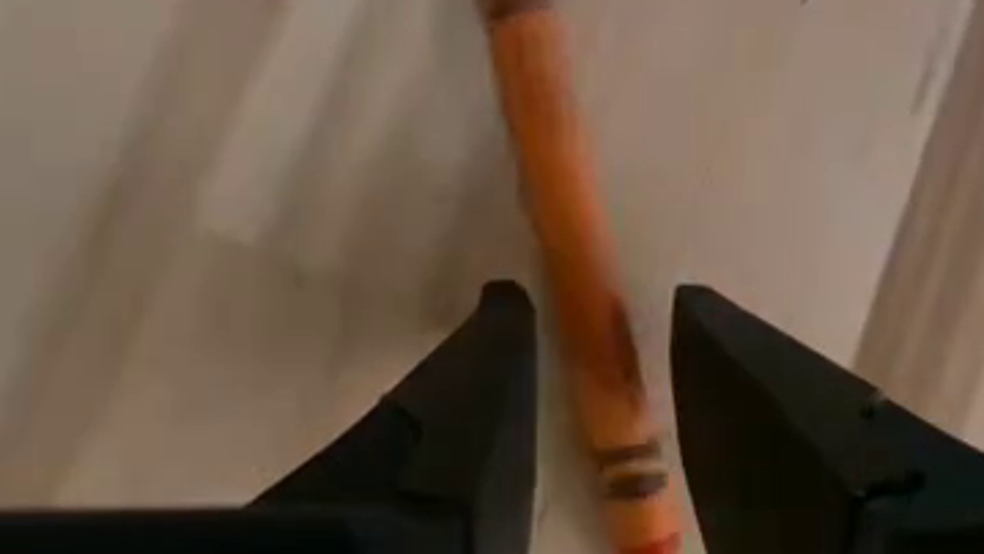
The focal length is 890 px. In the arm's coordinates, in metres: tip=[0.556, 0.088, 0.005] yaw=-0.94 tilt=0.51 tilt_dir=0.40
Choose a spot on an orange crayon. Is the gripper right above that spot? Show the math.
Orange crayon: pixel (568, 229)
Spot straight below the gripper: (619, 320)
Offset right in the picture ≈ -0.006 m
Offset up in the picture ≈ 0.011 m
Picture right, in the arm's axes = (cos(yaw), sin(yaw)) = (cos(-0.94), sin(-0.94)) = (0.590, -0.808)
Picture up, in the arm's axes = (-sin(yaw), cos(yaw)) = (0.808, 0.590)
Move = offset right * picture right + offset up * picture up = -0.006 * (0.590, -0.808) + 0.011 * (0.808, 0.590) = (0.005, 0.011) m
New position = tip + move = (0.556, 0.088) + (0.005, 0.011) = (0.561, 0.099) m
Distance to move = sqrt(0.005^2 + 0.011^2) = 0.012 m
Lined up (within 0.02 m)? 0.012 < 0.02, so yes
